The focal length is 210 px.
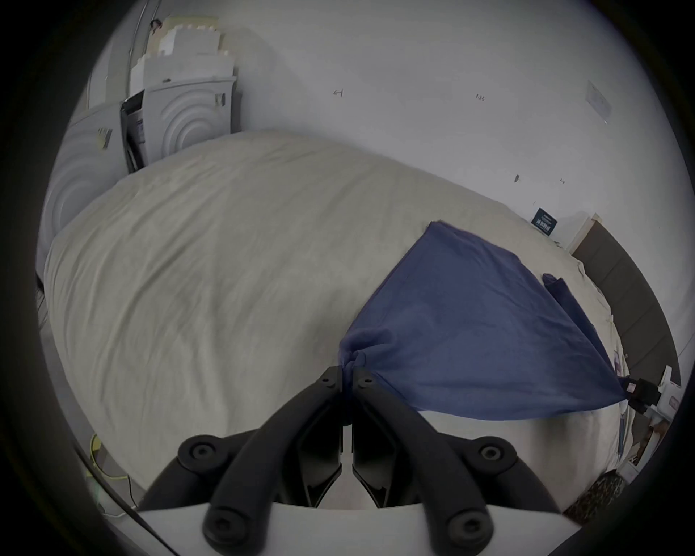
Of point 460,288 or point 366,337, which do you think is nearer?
point 366,337

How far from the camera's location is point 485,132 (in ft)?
2.130

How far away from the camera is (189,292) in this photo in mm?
193

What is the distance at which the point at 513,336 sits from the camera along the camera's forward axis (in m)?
0.235

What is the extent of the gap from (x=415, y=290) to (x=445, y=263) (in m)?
0.092

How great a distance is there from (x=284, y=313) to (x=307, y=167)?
0.449m

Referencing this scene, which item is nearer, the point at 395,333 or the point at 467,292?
the point at 395,333

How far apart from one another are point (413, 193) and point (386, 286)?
38.5 centimetres

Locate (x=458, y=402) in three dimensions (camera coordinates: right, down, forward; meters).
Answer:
(0.116, 0.130, 0.170)

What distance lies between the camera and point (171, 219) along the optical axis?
0.263m

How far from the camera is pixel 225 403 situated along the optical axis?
134 mm

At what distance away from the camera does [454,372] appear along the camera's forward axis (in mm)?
192

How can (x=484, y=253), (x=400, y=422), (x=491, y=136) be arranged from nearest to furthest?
(x=400, y=422)
(x=484, y=253)
(x=491, y=136)

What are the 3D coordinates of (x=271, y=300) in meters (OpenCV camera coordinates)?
(-0.083, 0.024, 0.213)

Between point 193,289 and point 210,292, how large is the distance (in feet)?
0.084

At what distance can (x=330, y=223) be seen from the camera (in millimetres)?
324

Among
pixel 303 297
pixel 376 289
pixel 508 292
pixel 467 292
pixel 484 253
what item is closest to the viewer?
pixel 303 297

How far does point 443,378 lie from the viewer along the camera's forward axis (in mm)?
187

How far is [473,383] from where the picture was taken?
0.610 ft

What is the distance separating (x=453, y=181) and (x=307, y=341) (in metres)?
1.038

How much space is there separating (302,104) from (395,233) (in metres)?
1.010

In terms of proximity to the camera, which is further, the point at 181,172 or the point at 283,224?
the point at 181,172

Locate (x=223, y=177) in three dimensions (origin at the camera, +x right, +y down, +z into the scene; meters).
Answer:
(-0.290, -0.237, 0.385)
